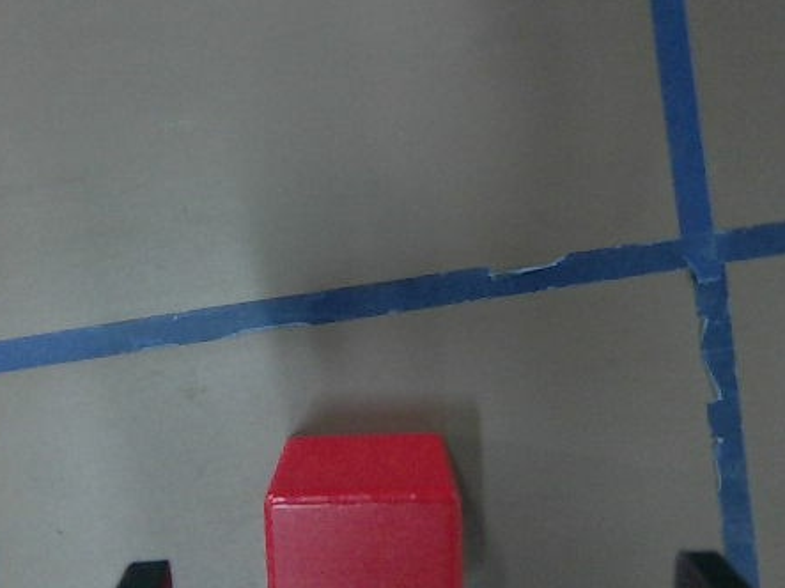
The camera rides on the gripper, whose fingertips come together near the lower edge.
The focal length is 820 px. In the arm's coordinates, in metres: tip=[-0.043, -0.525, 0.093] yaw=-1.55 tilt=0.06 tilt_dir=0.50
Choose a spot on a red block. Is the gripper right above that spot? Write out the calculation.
Red block: pixel (362, 507)
Going straight down, the gripper lands at: (410, 500)
Offset right in the image ≈ -0.012 m
Offset up in the image ≈ -0.002 m
Image right, in the arm's axes = (cos(yaw), sin(yaw)) = (cos(-1.55), sin(-1.55)) = (0.021, -1.000)
Image up, in the arm's axes = (-sin(yaw), cos(yaw)) = (1.000, 0.021)
Move = offset right · image right + offset up · image up = -0.012 · (0.021, -1.000) + (-0.002) · (1.000, 0.021) = (-0.002, 0.012) m
Target = tip + move = (-0.043, -0.525) + (-0.002, 0.012) = (-0.045, -0.513) m
Length of the move = √((-0.002)² + 0.012²) = 0.012 m
Lined up (within 0.02 m)? 0.012 < 0.02, so yes
